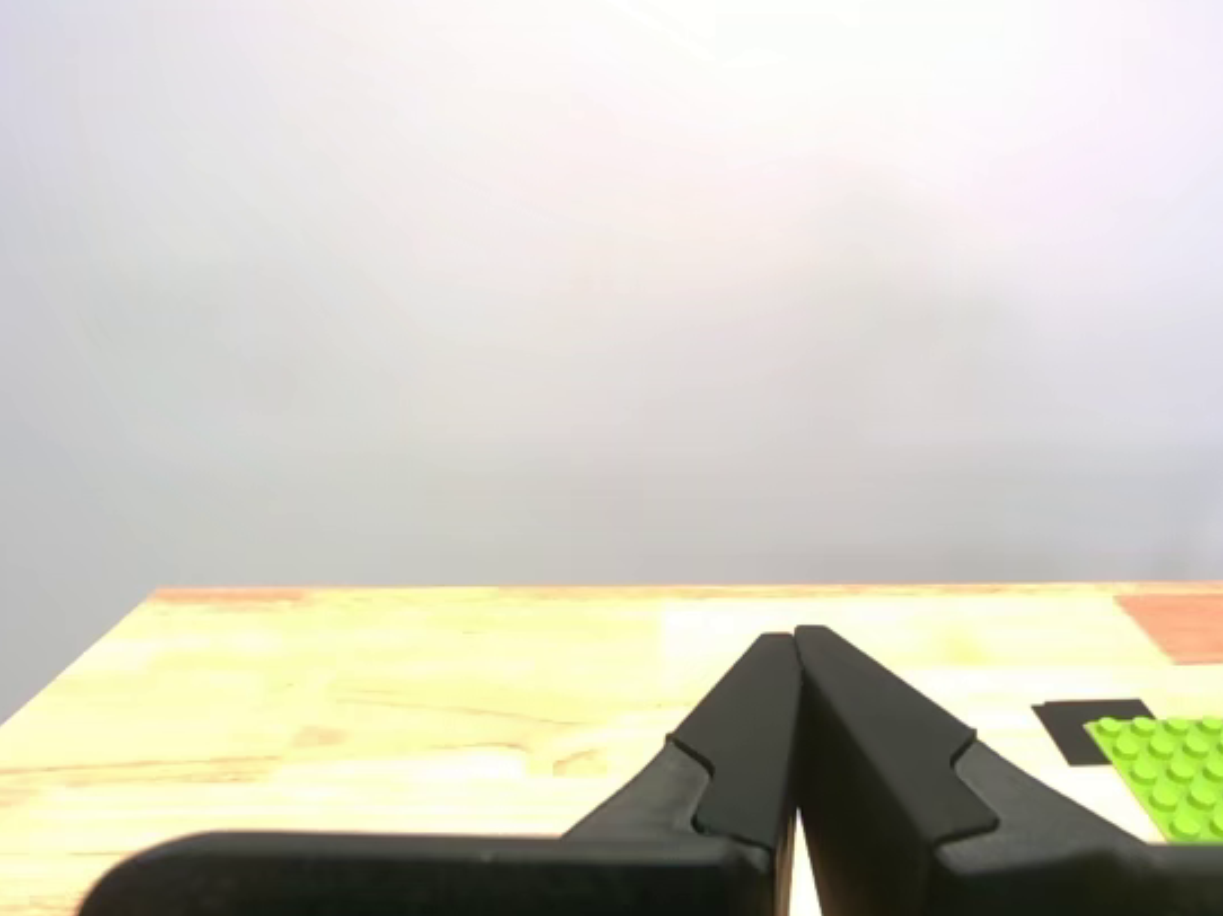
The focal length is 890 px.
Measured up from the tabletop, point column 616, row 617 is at 0.0 cm.
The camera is 25.1 cm above the tabletop.
